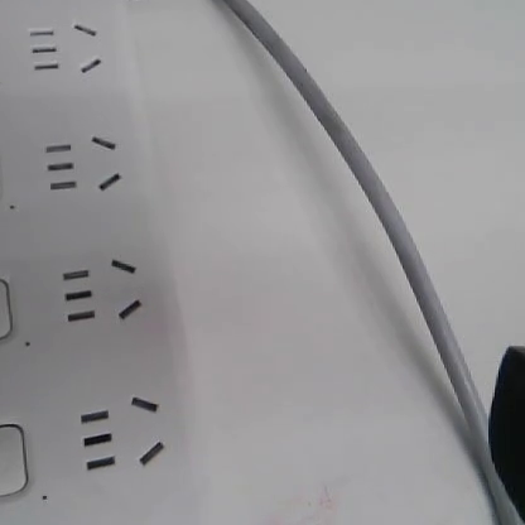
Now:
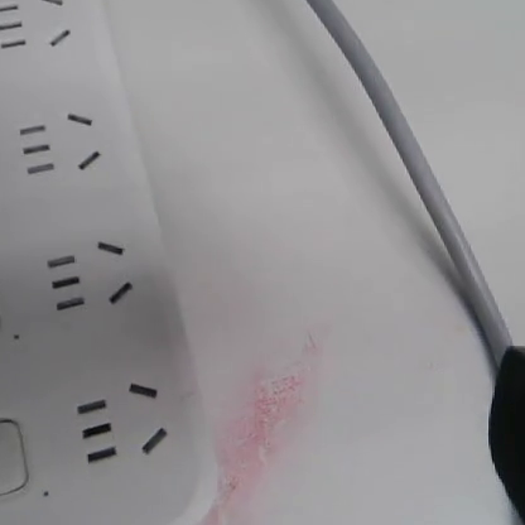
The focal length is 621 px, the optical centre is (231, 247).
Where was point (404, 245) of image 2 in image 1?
[419, 398]
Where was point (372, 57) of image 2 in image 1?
[396, 206]
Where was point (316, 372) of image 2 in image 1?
out of view
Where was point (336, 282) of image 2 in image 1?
[353, 433]
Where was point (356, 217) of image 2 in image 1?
[375, 367]
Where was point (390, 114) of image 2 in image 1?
[412, 266]
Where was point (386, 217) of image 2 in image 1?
[403, 369]
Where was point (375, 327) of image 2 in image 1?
[388, 482]
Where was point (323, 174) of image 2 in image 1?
[346, 321]
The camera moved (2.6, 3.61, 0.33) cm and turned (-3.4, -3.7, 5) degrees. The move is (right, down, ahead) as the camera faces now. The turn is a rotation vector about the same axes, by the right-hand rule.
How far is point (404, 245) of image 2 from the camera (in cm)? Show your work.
Match in image 1: (419, 398)
Lens distortion: small
With the camera's turn undone = (419, 398) rotated by (3.4, 3.7, -5) degrees = (472, 344)
Disparity in y = 344 − 245 = 99 px
Pixels from centre = 344 − 247 = 97 px
Depth = (focal length × move down − pixels from centre × move ahead) / disparity = (621 × 3.61 − 97 × 0.33) / 99 = (2241.81 − 32.01) / 99 = 2209.8 / 99 = 22.3 cm
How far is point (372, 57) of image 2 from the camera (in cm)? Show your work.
Match in image 1: (396, 206)
Lens distortion: small
With the camera's turn undone = (396, 206) rotated by (3.4, 3.7, -5) degrees = (435, 151)
Disparity in y = 151 − 57 = 94 px
Pixels from centre = 151 − 247 = -96 px
Depth = (focal length × move down − pixels from centre × move ahead) / disparity = (621 × 3.61 − (-96) × 0.33) / 94 = (2241.81 − (-31.68)) / 94 = 2273.49 / 94 = 24.2 cm
